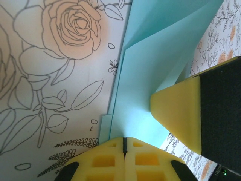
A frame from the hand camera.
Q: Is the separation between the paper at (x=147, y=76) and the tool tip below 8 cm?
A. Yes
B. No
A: A. Yes
